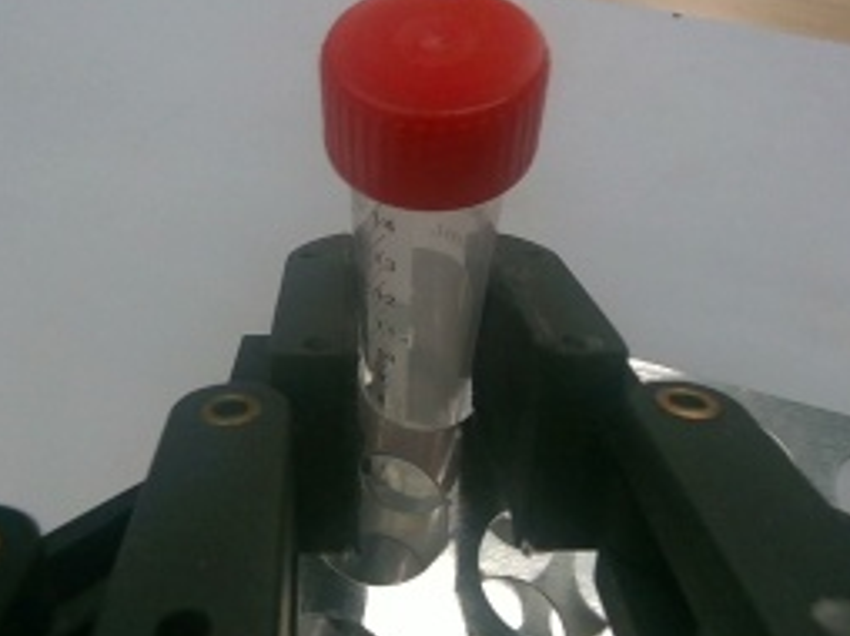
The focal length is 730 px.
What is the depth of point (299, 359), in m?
0.076
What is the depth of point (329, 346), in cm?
7.8
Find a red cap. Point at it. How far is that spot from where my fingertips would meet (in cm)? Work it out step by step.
Where the fingertips would meet: pixel (421, 346), depth: about 11.2 cm
Red cap: pixel (430, 51), depth: about 5.9 cm
Forward = object depth - fingertip depth = 5.9 - 11.2 = -5.3 cm
Right of the fingertips: about -0.3 cm
Down from the fingertips: about -2.7 cm
Distance = sqrt(forward^2 + right^2 + down^2) = sqrt((-5.3)^2 + (-0.3)^2 + (-2.7)^2) = 6.0 cm
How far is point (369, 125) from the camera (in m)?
0.058
